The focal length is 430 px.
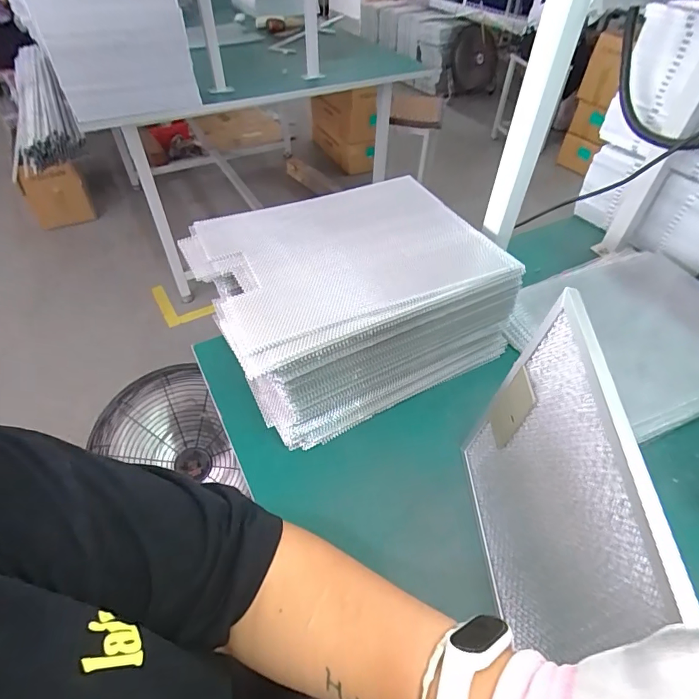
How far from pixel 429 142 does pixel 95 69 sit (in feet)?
4.28

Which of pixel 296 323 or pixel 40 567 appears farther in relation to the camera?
pixel 296 323

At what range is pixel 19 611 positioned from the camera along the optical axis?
0.20 m

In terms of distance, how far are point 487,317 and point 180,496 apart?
42.4cm

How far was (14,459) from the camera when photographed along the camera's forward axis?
225mm

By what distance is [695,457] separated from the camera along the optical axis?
1.722 ft

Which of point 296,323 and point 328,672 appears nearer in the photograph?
point 328,672

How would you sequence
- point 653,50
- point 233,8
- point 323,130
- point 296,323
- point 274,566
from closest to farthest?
point 274,566, point 296,323, point 653,50, point 233,8, point 323,130

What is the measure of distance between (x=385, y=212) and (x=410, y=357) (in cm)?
21.0

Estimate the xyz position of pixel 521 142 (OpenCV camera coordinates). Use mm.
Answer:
(221, -265, 555)

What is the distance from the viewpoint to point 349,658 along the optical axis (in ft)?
0.83

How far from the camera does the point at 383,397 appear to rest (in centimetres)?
55.2

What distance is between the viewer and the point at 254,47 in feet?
5.37

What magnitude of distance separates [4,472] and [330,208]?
0.49m

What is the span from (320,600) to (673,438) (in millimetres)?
496

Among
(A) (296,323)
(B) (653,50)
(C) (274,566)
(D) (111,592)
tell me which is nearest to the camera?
(D) (111,592)

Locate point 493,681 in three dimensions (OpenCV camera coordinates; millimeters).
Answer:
(74, 170, 222)

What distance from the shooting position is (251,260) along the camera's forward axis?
51.5cm

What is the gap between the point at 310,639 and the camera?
26.6 centimetres

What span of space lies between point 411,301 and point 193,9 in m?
1.75

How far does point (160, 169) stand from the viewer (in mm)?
2315

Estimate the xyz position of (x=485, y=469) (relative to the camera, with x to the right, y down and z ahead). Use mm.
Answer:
(145, 127, 461)

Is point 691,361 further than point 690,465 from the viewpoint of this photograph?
Yes
